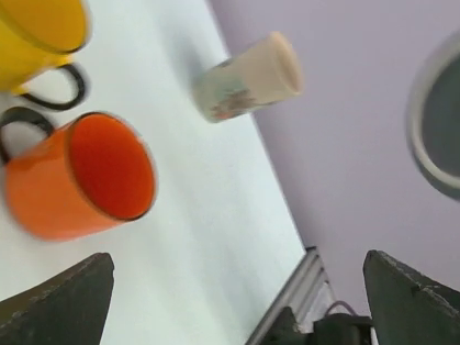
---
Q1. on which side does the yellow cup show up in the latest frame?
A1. left

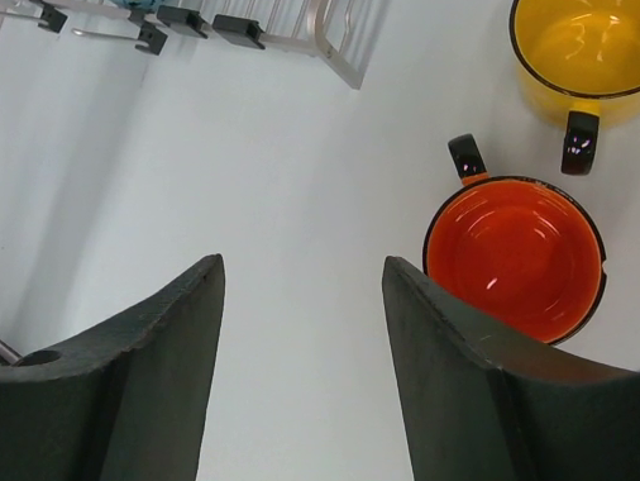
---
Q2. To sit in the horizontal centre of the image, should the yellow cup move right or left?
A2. left

